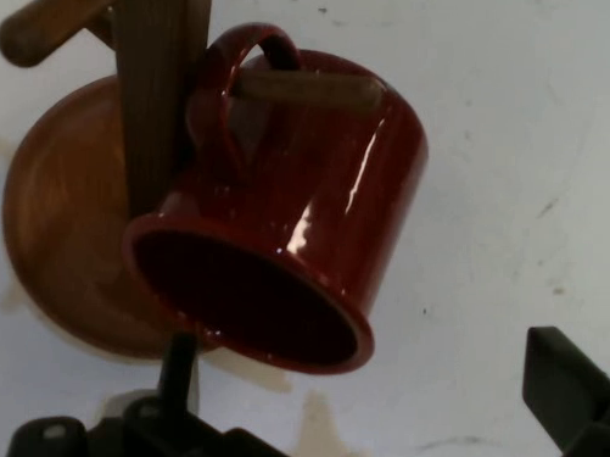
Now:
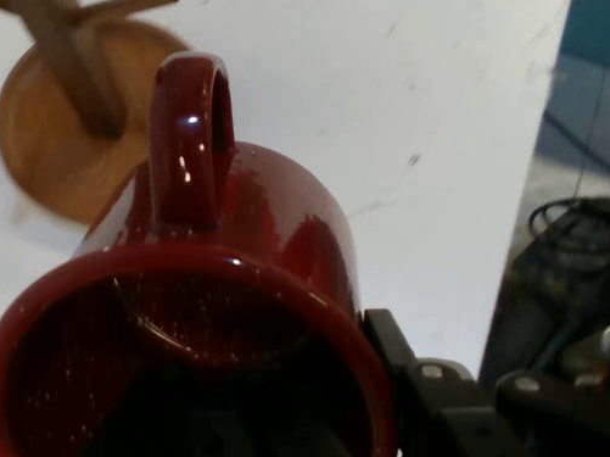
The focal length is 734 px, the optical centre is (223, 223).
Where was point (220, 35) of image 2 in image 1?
hidden
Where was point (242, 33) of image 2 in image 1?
hidden
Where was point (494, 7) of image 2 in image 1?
out of view
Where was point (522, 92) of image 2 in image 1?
out of view
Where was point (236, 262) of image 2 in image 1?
moved
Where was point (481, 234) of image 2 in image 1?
out of view
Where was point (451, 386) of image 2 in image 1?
on the gripper
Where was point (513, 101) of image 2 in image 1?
out of view
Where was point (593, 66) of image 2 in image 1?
out of view
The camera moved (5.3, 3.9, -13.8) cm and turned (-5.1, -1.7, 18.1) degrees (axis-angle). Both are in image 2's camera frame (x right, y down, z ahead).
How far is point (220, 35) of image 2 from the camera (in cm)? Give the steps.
In image 1: hidden, so can't triangulate
Estimated depth ≈ 52.0 cm
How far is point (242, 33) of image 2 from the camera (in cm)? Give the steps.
In image 1: hidden, so can't triangulate
Estimated depth ≈ 51.9 cm
